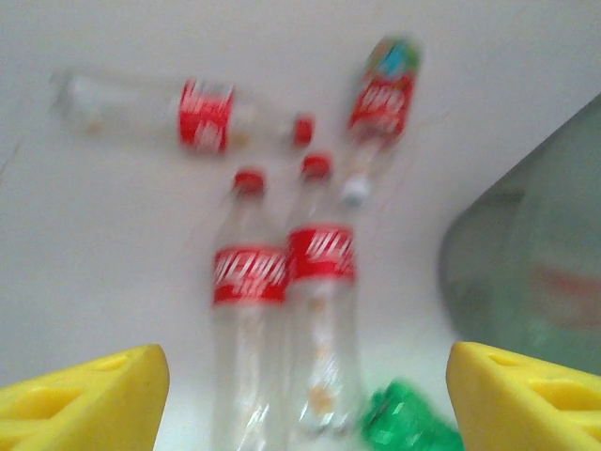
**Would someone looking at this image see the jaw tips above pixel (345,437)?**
Yes.

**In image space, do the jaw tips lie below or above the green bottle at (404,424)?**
Above.

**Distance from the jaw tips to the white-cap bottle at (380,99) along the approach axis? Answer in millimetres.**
~327 millimetres.

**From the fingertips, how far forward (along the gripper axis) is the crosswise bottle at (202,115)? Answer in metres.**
~0.279 metres.

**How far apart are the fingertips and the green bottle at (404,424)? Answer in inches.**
~9.0 inches.

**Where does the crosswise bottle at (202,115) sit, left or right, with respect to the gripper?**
Left.

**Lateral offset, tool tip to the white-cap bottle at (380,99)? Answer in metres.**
Right by 0.078 metres.

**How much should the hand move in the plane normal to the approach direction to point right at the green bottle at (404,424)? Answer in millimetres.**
Right by 75 millimetres / down by 182 millimetres.

